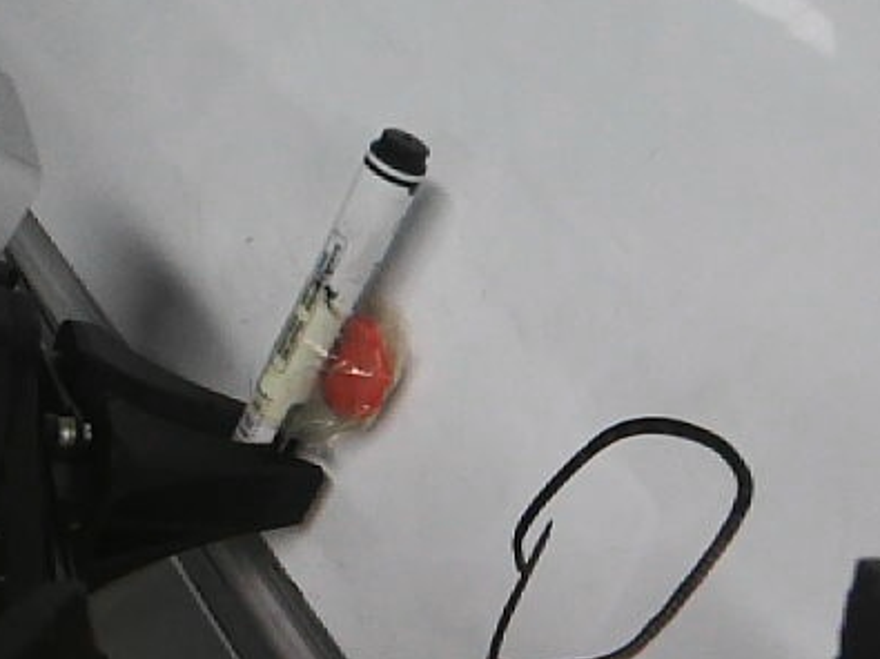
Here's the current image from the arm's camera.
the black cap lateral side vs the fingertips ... Left.
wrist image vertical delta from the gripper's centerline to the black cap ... Up 0.9 inches.
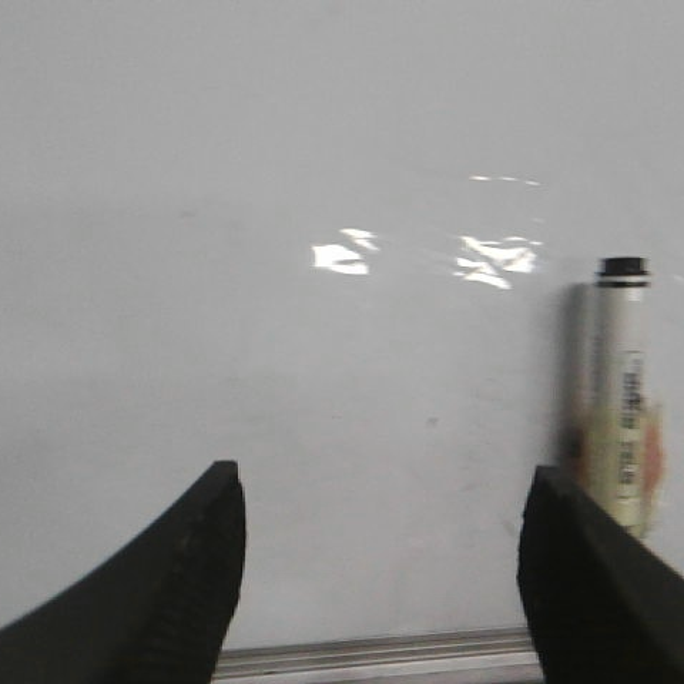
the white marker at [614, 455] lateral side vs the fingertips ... Right.
